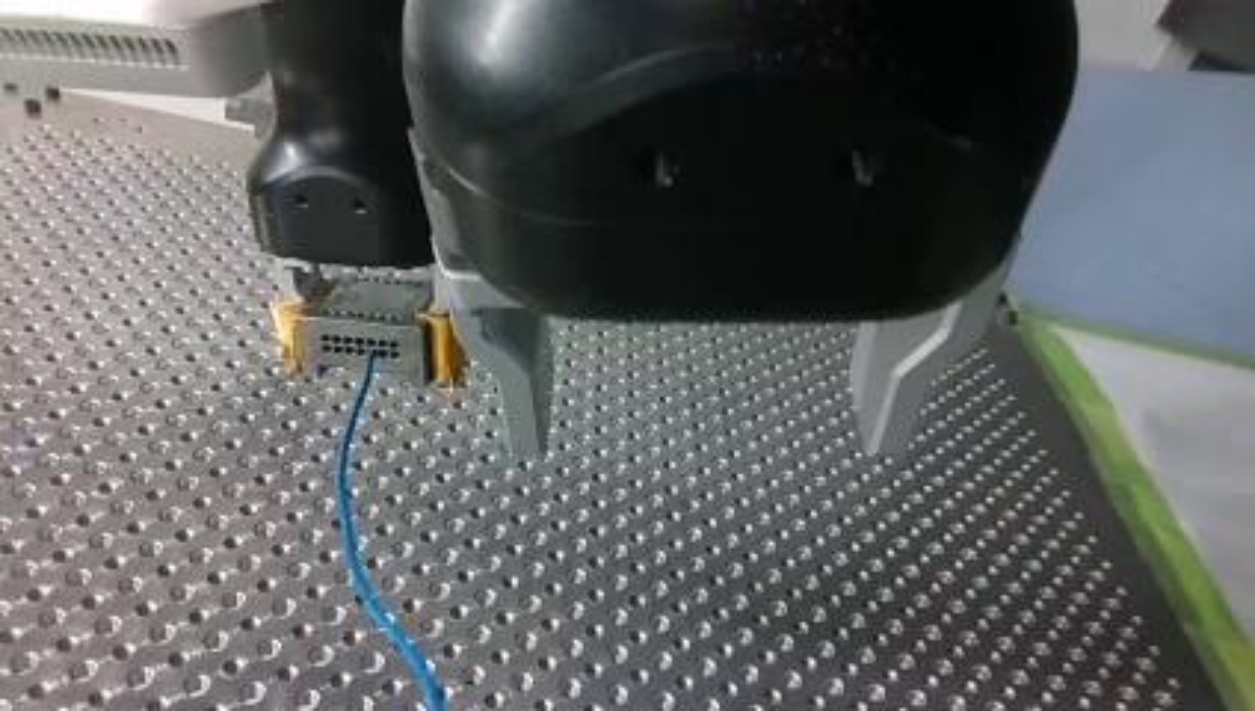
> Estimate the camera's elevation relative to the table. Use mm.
320 millimetres
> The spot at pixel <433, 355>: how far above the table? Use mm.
125 millimetres
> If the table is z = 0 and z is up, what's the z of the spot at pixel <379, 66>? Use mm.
226 millimetres
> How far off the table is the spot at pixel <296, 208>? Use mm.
177 millimetres
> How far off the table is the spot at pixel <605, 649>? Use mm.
0 millimetres
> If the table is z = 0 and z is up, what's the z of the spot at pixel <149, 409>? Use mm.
0 millimetres
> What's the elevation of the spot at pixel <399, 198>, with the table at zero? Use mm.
188 millimetres
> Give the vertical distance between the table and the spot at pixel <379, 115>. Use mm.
211 millimetres
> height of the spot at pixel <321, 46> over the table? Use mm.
229 millimetres
